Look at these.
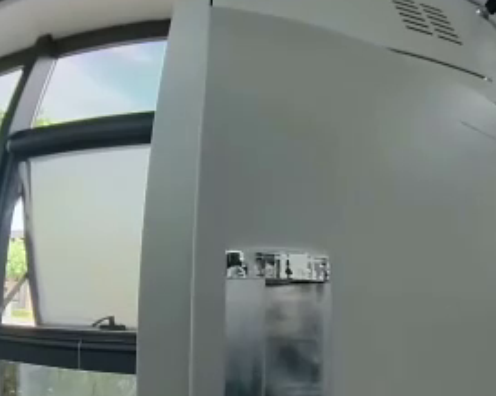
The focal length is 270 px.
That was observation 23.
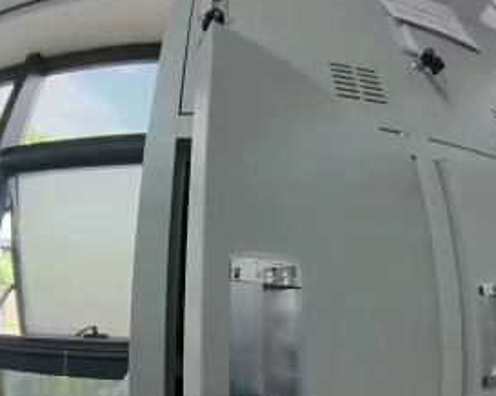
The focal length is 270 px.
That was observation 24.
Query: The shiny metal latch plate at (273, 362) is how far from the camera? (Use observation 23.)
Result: 9.6 cm
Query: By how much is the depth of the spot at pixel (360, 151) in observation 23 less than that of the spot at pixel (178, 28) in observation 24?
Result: 19.8 cm
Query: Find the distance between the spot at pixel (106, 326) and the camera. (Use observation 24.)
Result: 94.7 cm
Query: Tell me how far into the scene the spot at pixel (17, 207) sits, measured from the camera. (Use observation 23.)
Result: 97.7 cm
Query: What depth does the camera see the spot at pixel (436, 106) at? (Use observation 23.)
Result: 17.1 cm
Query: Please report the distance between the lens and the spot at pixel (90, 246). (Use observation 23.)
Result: 99.5 cm
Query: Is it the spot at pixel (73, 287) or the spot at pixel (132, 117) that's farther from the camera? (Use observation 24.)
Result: the spot at pixel (132, 117)
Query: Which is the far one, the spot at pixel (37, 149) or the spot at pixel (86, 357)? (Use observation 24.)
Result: the spot at pixel (37, 149)
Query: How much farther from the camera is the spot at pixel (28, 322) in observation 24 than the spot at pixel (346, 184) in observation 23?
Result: 77.2 cm
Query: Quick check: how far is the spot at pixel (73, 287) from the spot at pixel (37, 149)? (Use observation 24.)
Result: 62.1 cm
